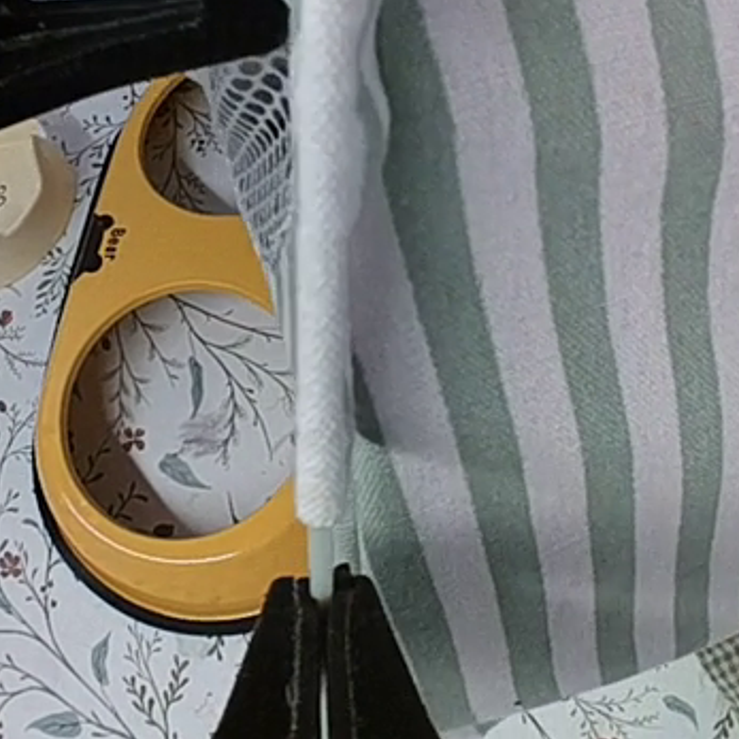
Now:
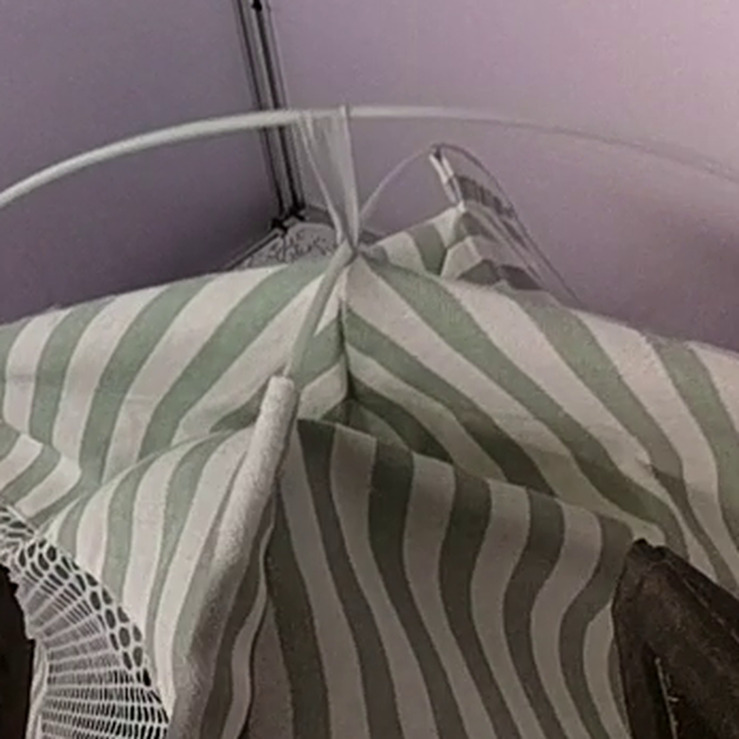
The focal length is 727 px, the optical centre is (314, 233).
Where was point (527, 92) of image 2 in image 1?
out of view
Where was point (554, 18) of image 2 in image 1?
out of view
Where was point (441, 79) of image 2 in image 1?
out of view
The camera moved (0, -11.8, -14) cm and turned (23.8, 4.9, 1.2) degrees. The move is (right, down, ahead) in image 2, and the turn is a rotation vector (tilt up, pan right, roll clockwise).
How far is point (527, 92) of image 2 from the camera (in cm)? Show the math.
Same point in image 1: out of view, so can't triangulate
Depth: about 62.7 cm
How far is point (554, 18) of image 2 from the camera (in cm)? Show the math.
Same point in image 1: out of view, so can't triangulate
Depth: about 56.4 cm
